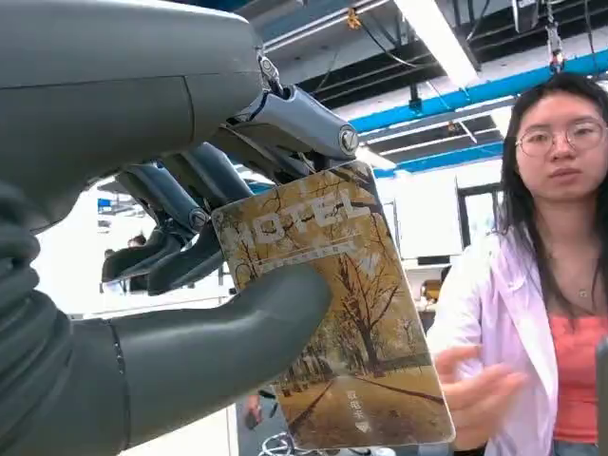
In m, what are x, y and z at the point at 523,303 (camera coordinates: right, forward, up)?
(0.364, 0.670, -0.125)

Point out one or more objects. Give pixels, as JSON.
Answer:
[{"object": "card", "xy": [342, 313]}]

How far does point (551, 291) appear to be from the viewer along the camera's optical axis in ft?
2.241

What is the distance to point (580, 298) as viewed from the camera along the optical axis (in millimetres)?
658

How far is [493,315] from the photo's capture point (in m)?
0.694

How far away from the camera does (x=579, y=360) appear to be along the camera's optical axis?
2.088ft

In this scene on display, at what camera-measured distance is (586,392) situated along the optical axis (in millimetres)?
642

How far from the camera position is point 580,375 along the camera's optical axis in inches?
25.14

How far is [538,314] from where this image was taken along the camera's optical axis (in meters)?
0.656

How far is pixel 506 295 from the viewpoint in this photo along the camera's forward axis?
2.244ft

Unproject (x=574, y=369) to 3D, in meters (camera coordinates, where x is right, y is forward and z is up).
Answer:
(0.431, 0.640, -0.225)
